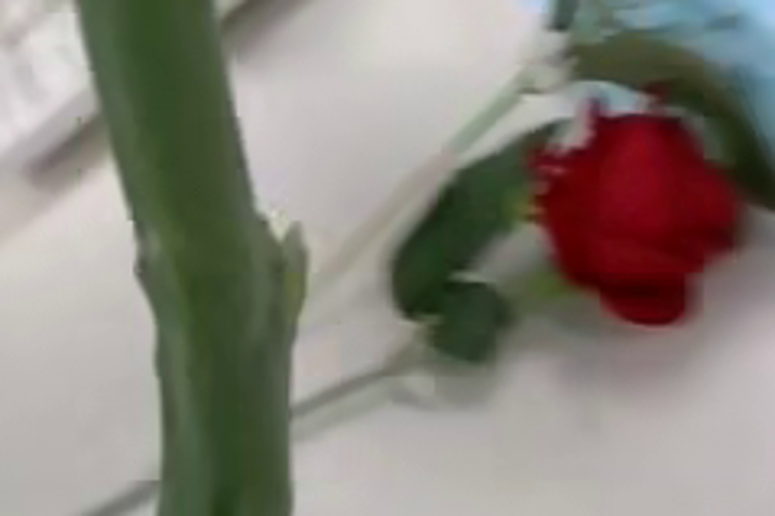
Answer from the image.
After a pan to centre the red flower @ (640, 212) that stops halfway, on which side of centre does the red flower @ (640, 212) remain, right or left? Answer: right
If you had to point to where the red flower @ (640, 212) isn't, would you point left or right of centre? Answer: left
